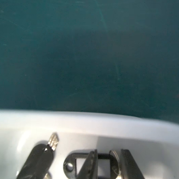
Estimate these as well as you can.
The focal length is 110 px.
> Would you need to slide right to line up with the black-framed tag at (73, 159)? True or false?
false
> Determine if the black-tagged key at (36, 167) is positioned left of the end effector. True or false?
true
